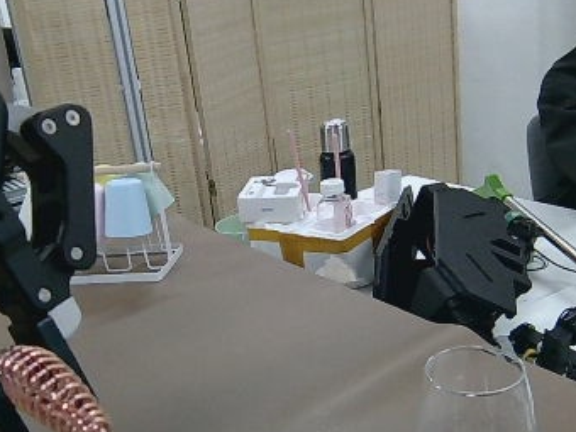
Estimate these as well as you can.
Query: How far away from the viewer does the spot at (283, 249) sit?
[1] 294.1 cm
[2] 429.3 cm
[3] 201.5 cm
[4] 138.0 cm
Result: 4
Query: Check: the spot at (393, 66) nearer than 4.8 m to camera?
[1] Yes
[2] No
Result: 1
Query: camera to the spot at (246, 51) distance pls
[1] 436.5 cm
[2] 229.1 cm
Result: 2
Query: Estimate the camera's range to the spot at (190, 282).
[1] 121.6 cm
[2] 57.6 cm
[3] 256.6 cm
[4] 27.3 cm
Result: 1
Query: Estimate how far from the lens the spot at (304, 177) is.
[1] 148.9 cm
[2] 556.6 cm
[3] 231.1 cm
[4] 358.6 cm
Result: 1
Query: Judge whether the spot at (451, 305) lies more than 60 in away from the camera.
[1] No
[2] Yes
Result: 1
